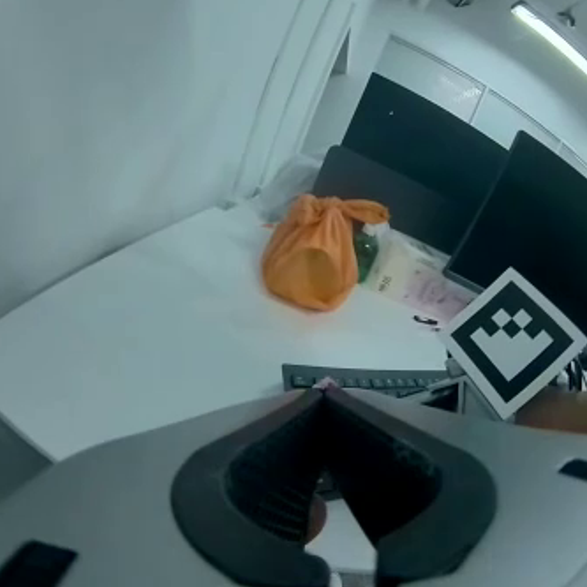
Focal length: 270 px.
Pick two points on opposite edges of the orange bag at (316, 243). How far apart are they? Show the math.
Physical span ≈ 14.1 cm
Endpoints: (279, 225), (354, 263)
Span in the image = √((354 - 279)² + (263 - 225)²) = 84 px
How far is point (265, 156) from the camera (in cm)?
102.5
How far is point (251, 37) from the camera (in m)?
0.48
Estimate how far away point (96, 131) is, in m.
0.25
